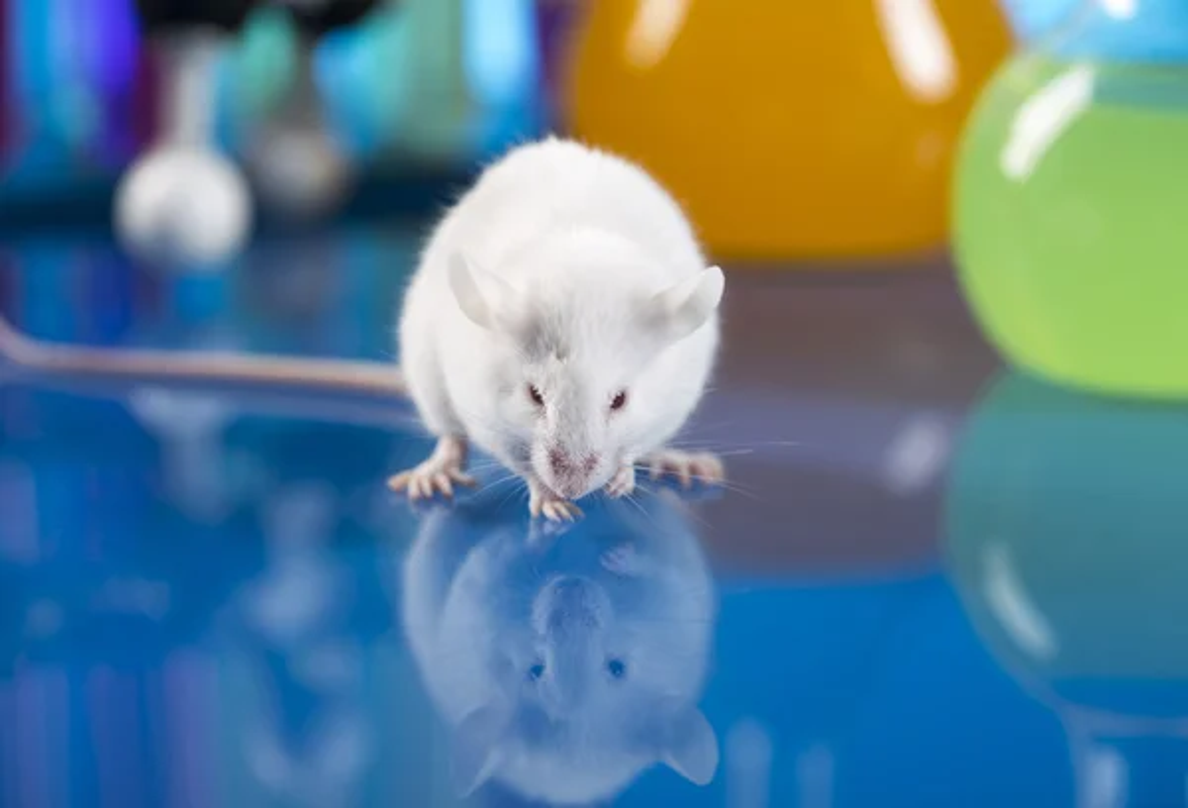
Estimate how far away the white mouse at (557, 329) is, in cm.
39.6
